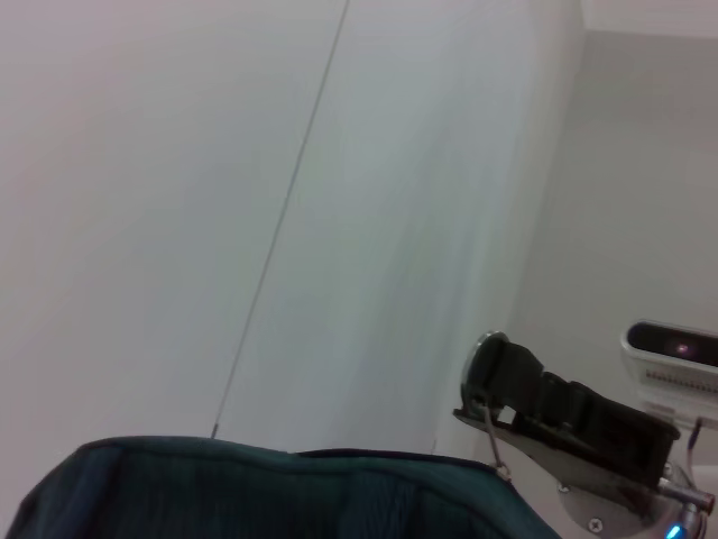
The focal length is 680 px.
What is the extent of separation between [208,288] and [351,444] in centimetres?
41.5

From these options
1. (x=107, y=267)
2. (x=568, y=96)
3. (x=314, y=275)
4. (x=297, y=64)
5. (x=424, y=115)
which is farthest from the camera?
(x=568, y=96)

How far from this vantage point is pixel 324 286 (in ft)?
2.503

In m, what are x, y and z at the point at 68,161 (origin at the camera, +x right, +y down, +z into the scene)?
(-0.180, -0.071, 0.438)

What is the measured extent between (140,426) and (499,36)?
821 mm

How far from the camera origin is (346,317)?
82.6 centimetres

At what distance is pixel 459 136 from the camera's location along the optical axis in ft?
3.332

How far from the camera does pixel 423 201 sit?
0.956 metres

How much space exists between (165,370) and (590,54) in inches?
54.04

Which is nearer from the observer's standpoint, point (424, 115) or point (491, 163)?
point (424, 115)

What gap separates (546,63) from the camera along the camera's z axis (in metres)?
1.338

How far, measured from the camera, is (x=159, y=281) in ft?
1.748

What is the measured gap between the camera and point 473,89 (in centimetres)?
102.3

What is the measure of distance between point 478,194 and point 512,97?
0.629 feet

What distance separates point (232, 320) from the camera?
0.626 meters

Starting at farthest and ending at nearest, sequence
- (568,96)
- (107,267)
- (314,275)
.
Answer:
1. (568,96)
2. (314,275)
3. (107,267)

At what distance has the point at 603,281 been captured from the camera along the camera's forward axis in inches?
57.98

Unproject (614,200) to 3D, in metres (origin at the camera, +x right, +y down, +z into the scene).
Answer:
(0.572, -0.158, 1.504)

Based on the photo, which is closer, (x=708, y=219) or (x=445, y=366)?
(x=445, y=366)

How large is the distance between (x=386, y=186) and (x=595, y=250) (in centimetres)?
81.1

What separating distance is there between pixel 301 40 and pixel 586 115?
1.112m

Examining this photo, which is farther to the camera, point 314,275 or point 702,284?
point 702,284

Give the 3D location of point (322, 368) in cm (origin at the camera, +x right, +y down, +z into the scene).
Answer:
(-3.5, 11.3, 80.2)
